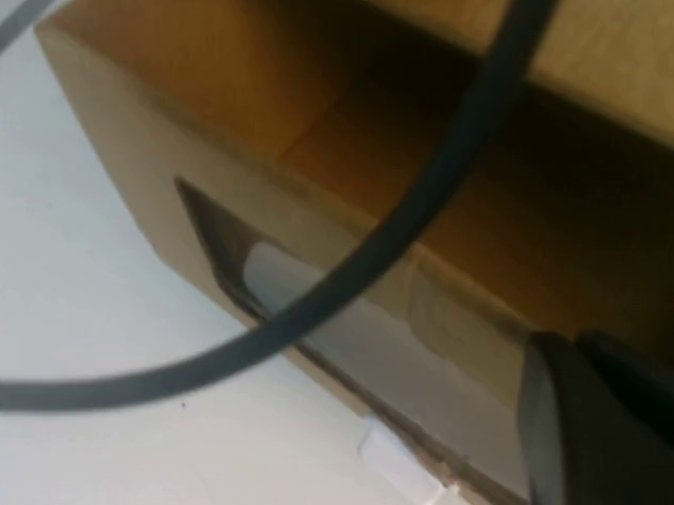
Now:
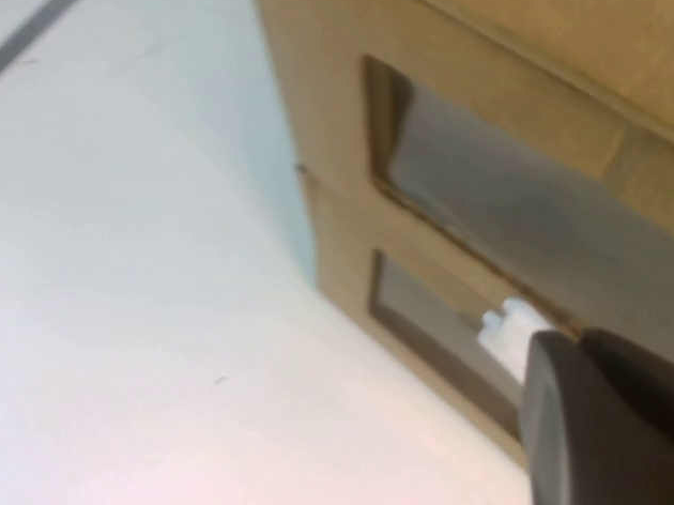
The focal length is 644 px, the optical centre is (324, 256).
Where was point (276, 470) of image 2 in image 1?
[245, 483]
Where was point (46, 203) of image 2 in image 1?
out of view
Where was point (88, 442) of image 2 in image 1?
[46, 473]
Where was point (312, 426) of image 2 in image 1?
[280, 435]
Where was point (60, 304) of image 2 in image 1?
[9, 333]
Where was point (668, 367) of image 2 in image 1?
on the gripper
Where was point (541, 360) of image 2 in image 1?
on the gripper
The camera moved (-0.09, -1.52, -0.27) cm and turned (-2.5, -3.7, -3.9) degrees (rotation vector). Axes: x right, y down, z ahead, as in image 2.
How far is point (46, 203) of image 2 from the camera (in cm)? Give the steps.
In image 1: out of view, so can't triangulate
Estimated depth ≈ 52.2 cm
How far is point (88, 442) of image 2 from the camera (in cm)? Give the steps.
In image 1: (46, 473)
Lens distortion: small
Without the rotation = (46, 473) rotated by (2.5, 3.7, 3.9) degrees = (85, 420)
Disparity in y = 420 - 442 = -22 px
Pixels from centre = 420 - 256 = 164 px
Depth = (focal length × move down - pixels from centre × move ahead) / disparity = (644 × (-1.52) - 164 × (-0.27)) / (-22) = (-978.88 - (-44.28)) / (-22) = -934.6 / (-22) = 42.5 cm
